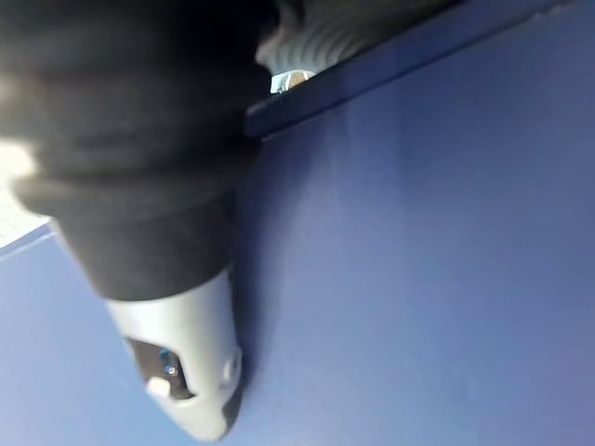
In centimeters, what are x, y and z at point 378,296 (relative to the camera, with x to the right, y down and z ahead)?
(3.4, 2.4, 10.6)

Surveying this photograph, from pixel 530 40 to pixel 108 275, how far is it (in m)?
0.151

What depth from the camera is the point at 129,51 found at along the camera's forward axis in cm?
6.5

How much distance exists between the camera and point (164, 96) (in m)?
0.071

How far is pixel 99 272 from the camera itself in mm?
90

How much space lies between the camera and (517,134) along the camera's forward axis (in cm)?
9.0

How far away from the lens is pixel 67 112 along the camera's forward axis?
7.0 cm

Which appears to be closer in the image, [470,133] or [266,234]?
[470,133]

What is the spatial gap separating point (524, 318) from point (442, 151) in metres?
0.058

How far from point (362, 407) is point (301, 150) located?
0.346 ft

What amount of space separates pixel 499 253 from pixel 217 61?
3.94 inches

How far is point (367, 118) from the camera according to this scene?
96 mm

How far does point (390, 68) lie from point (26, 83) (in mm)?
99

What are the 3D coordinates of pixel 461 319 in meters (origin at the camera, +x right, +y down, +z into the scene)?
(0.059, 0.029, 0.095)

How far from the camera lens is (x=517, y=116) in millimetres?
90

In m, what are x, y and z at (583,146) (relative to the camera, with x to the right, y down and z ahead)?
(0.090, -0.027, 0.084)

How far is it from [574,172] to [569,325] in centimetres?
4.6

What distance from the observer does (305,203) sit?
4.27 inches

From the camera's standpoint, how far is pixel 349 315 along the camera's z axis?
111 mm

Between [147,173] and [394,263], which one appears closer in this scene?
[147,173]
